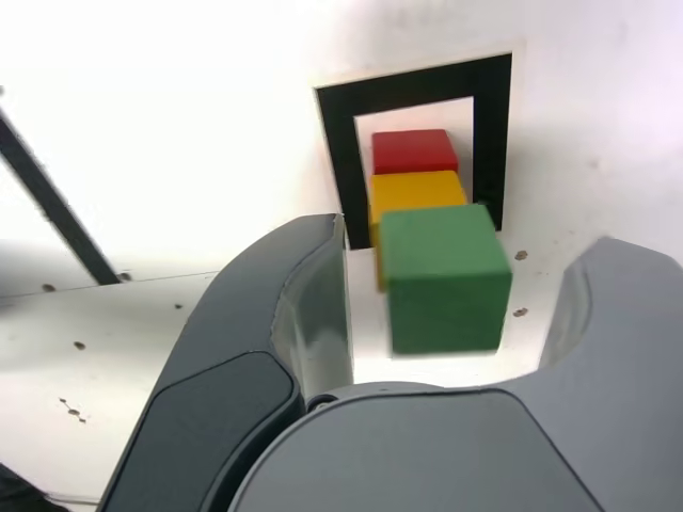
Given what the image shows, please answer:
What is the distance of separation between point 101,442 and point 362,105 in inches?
18.27

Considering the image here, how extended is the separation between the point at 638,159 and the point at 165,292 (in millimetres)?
317

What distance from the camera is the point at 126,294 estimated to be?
1.022ft

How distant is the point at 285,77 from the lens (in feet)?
0.69

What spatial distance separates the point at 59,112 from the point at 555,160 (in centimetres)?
27.5

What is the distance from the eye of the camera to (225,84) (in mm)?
213

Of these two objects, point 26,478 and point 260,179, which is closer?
point 260,179

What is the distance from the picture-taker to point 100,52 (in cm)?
20.5

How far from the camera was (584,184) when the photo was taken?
24.1 cm

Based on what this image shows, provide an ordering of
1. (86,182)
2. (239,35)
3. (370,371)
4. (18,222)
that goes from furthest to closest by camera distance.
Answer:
(370,371), (18,222), (86,182), (239,35)

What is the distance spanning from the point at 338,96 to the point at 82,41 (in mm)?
128

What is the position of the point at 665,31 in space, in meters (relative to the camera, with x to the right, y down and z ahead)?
(0.151, -0.104, 0.191)

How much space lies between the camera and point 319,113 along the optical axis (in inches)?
8.69

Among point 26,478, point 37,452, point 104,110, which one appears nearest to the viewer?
point 104,110

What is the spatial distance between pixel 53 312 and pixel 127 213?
0.13 m

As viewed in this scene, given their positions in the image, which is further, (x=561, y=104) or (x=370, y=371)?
(x=370, y=371)

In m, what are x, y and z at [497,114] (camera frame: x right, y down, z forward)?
(0.084, -0.075, 0.217)

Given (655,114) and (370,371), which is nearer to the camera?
(655,114)

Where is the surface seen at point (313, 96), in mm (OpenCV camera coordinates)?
(-13, -83, 215)

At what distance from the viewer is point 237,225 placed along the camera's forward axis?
26.8cm

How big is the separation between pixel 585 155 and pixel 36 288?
38.1cm

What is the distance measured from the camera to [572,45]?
196mm

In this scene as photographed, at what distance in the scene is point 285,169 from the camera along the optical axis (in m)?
0.24
